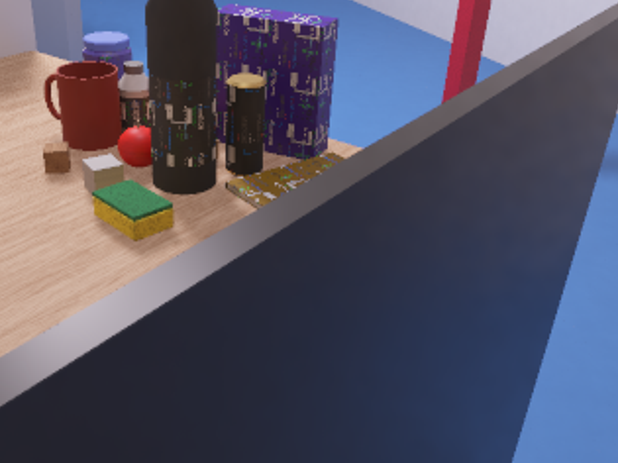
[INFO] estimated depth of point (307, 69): 101 centimeters
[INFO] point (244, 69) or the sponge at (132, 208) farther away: point (244, 69)
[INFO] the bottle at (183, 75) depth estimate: 87 centimeters
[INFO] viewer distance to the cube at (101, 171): 91 centimeters
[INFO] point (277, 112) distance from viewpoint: 106 centimeters
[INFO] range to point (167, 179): 94 centimeters
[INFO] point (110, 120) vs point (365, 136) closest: point (110, 120)
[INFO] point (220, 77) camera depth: 107 centimeters
